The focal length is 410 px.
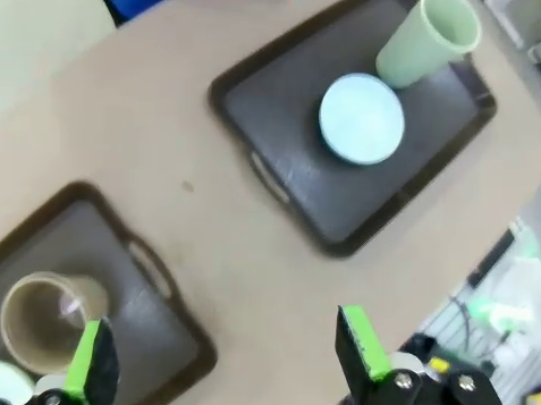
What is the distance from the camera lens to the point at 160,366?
482mm

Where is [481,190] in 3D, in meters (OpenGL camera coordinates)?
(0.339, 0.019, -0.604)

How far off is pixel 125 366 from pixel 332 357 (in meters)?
0.275

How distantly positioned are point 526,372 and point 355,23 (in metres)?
0.819

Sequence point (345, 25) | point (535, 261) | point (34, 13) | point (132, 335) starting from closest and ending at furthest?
point (132, 335), point (345, 25), point (535, 261), point (34, 13)

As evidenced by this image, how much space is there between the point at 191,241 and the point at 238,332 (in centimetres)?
13.3

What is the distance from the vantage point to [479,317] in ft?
2.405

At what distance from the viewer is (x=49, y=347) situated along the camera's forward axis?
1.182 ft

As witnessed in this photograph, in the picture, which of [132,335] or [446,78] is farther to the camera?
[446,78]

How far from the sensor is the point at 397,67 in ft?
1.731

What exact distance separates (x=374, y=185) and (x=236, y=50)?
269mm

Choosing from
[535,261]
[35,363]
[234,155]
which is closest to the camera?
[35,363]

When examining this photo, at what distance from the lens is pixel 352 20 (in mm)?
584

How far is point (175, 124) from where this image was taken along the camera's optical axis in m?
0.521

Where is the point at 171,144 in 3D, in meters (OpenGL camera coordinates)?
(-0.127, 0.074, -0.517)

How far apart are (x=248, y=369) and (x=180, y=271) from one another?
0.510ft

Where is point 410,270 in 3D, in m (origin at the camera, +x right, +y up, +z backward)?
(0.200, -0.098, -0.564)

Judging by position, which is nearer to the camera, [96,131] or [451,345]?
[96,131]

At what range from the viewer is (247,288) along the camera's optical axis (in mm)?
518

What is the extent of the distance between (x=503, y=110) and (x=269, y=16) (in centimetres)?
43.0

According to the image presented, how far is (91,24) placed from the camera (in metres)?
1.392

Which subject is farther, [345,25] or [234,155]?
[345,25]

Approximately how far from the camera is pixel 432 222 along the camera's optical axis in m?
0.579
